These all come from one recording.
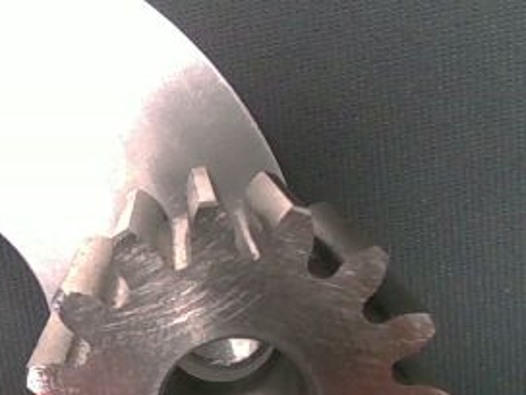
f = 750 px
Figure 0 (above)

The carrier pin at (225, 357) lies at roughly 99 mm from the camera.
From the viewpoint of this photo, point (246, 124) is 115 mm away.
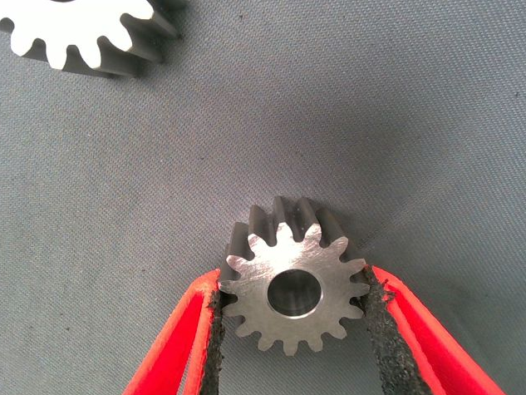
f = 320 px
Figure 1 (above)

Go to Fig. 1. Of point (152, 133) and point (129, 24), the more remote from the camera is point (152, 133).
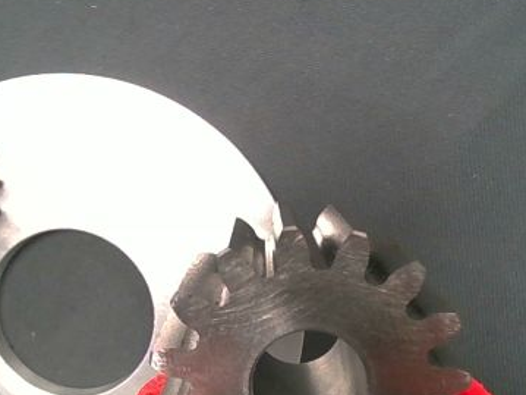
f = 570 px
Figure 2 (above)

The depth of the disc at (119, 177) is 157 mm.
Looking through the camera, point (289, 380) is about 85 mm away.
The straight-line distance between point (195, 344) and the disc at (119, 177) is 92 mm.
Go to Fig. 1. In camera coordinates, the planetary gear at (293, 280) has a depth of 95 mm.
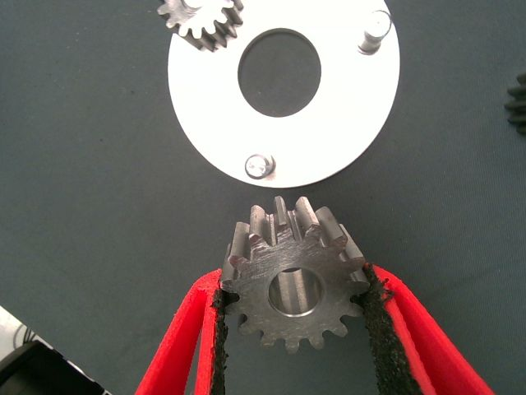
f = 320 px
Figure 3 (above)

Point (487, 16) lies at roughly 173 mm from the camera.
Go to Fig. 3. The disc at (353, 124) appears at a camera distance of 185 mm.
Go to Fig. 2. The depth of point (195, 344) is 73 mm.
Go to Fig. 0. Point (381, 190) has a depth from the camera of 128 mm.
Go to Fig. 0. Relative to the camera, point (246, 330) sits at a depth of 72 mm.
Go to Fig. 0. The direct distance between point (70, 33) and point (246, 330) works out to 60 mm.
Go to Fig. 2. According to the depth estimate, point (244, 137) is 163 mm from the camera.
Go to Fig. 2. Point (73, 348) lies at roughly 165 mm from the camera.
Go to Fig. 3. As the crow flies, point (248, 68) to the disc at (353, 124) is 71 mm.
